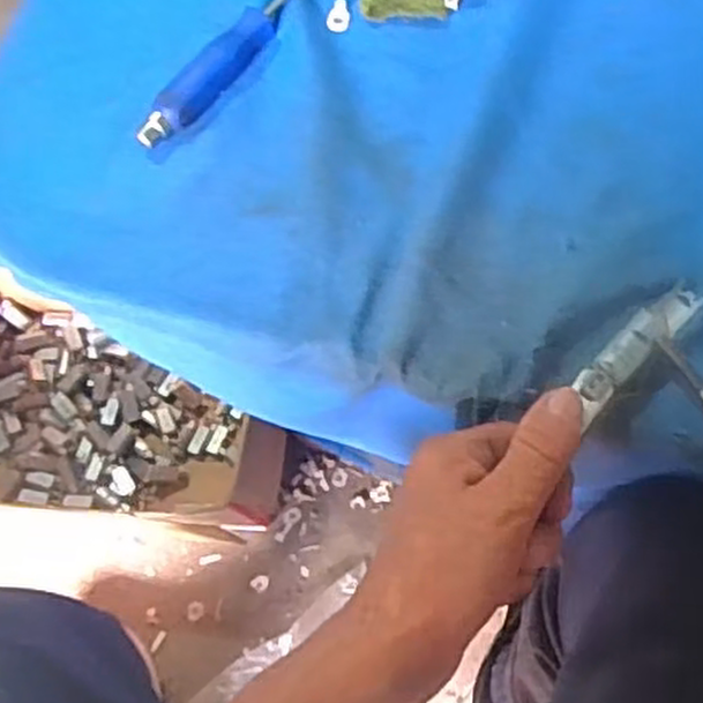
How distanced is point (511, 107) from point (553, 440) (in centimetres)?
17.7

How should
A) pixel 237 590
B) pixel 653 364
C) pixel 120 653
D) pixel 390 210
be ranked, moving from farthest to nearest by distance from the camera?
pixel 237 590
pixel 120 653
pixel 390 210
pixel 653 364

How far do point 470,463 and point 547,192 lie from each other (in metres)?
0.14

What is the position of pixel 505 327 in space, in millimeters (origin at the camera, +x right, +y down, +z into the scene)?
(69, -12, 389)

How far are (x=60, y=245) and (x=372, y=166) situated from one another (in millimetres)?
149

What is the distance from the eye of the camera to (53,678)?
0.52 meters

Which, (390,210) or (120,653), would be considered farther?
(120,653)

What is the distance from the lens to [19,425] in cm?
106.0

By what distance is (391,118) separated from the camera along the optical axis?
0.43 m

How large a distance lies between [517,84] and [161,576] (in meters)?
0.75

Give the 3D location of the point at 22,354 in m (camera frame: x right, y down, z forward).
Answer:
(-0.386, 0.000, 1.084)

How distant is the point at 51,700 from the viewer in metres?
0.51

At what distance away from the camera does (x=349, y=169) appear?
16.73 inches

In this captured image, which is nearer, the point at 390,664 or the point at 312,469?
the point at 390,664

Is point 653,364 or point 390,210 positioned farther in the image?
point 390,210

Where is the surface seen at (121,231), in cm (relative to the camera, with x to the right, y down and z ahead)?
(-10.7, -5.8, 42.3)

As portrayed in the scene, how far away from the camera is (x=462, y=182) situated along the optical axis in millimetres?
413

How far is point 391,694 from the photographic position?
31.5 centimetres

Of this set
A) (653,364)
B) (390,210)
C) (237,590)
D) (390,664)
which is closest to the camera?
(390,664)

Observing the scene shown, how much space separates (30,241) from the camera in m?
0.42

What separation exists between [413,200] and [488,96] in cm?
6.9

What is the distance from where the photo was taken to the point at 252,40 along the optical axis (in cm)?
44.8

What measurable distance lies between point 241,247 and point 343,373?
80mm
